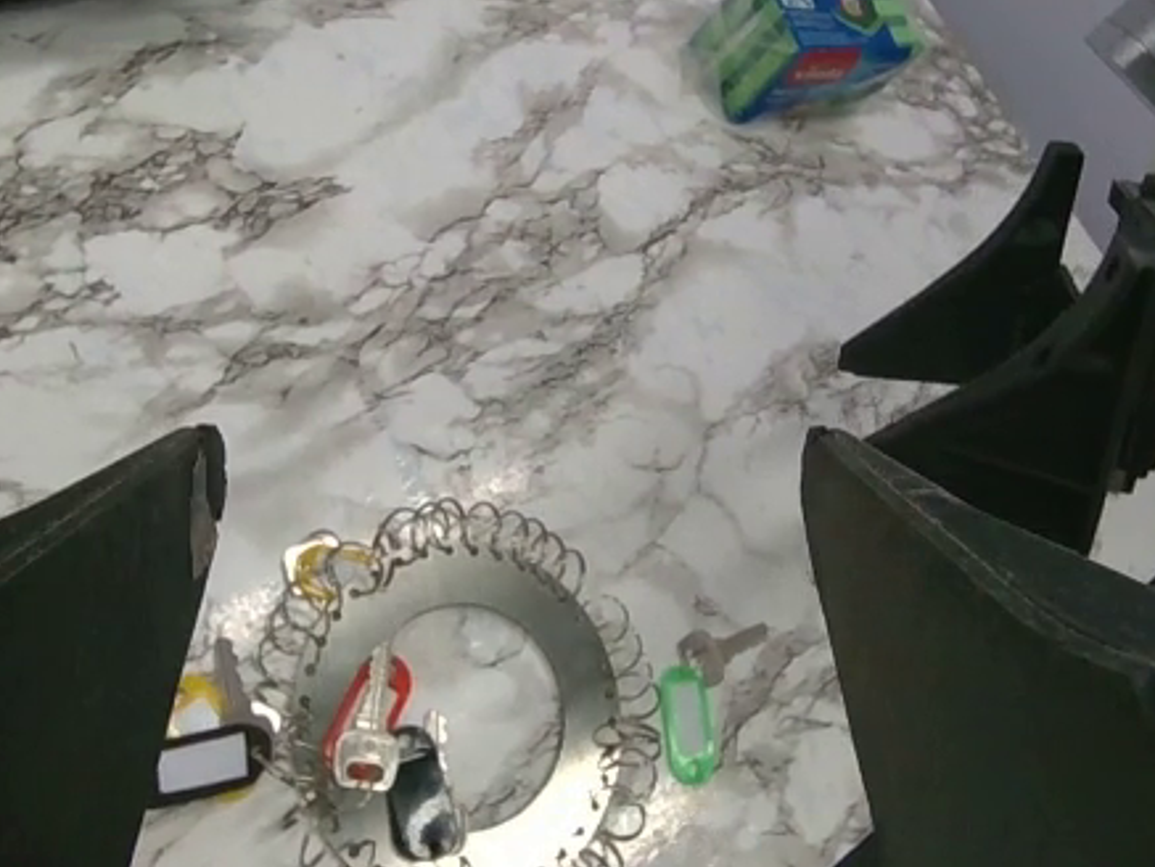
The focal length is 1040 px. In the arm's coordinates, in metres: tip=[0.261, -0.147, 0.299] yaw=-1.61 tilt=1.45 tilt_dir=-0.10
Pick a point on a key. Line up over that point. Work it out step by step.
Key: pixel (707, 651)
Going straight down, the gripper lands at: (206, 749)
Offset right in the picture ≈ 0.217 m
Offset up in the picture ≈ 0.060 m
Picture right, in the arm's axes = (cos(yaw), sin(yaw)) = (cos(-1.61), sin(-1.61)) = (-0.039, -0.999)
Picture up, in the arm's axes = (-sin(yaw), cos(yaw)) = (0.999, -0.039)
Move = offset right × picture right + offset up × picture up = 0.217 × (-0.039, -0.999) + 0.060 × (0.999, -0.039) = (0.051, -0.219) m
Target = tip + move = (0.261, -0.147) + (0.051, -0.219) = (0.312, -0.366) m
Length of the move = √(0.051² + (-0.219)²) = 0.225 m
Lined up to begin with (within 0.02 m)? 0.225 ≥ 0.02, so no
